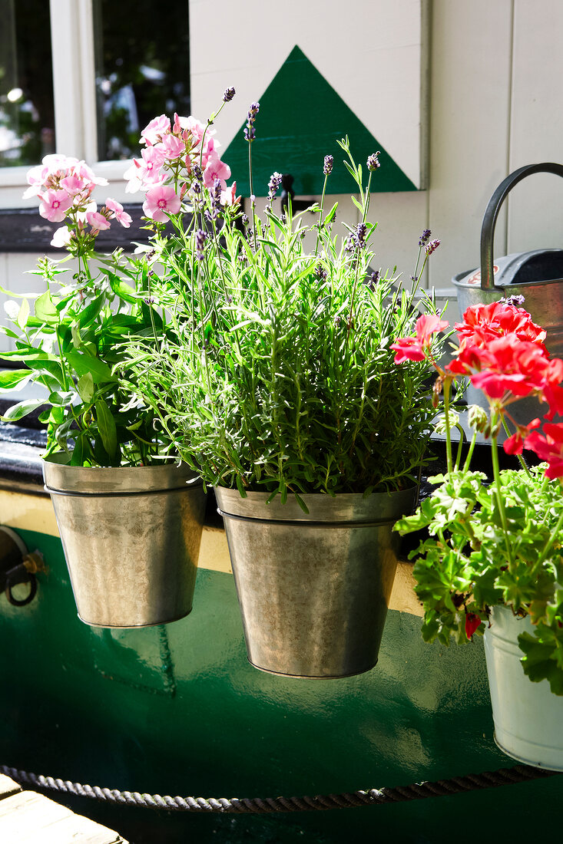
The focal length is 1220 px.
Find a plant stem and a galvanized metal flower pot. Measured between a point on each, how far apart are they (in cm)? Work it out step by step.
Plant stem: at (498, 492), depth ≈ 98.2 cm
Galvanized metal flower pot: at (313, 577), depth ≈ 109.9 cm
Gap in the image plane ≈ 16.8 cm
Depth gap = 109.9 - 98.2 = 11.7 cm
Total distance = sqrt(gap in the image plane^2 + depth gap^2) = sqrt(16.8^2 + 11.7^2) = 20.5 cm
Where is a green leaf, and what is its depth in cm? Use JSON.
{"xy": [107, 427], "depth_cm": 124.3}
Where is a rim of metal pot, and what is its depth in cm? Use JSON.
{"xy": [319, 506], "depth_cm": 108.4}
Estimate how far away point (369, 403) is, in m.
1.082
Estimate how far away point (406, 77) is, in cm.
161.9
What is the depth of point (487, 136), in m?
1.603
